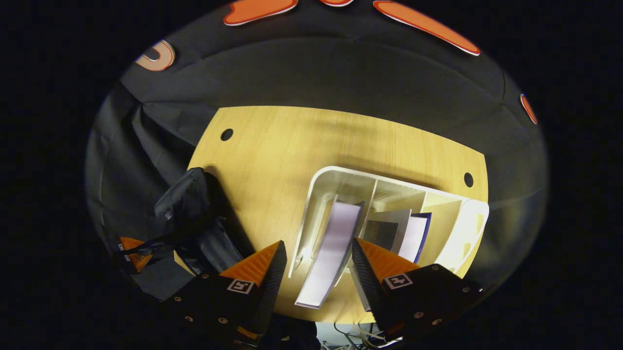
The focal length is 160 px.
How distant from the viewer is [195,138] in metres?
0.664

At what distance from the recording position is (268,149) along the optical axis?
42.3 centimetres

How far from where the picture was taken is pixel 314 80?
286 mm

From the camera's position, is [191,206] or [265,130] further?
[265,130]

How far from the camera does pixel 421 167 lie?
13.93 inches

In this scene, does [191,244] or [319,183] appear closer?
[319,183]

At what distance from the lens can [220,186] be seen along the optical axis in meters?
0.415

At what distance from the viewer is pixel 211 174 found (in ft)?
1.390

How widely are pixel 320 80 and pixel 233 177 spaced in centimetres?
37.5

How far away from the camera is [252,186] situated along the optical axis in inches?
15.88

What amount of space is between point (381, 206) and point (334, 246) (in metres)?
0.229

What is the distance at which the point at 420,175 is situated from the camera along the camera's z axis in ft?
1.148

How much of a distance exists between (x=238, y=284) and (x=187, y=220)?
1.368ft

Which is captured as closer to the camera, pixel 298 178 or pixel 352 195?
pixel 352 195

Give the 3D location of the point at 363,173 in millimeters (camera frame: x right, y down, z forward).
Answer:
(66, -7, 191)

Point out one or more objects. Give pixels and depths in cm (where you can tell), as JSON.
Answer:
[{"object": "bookshelf", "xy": [317, 194]}, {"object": "wooden table", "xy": [272, 146], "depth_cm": 42.4}, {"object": "schoolbag", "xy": [187, 209], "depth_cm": 33.3}]

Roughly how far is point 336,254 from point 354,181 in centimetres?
12.2

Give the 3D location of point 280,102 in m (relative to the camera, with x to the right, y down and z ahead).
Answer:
(-0.098, -0.269, 0.425)
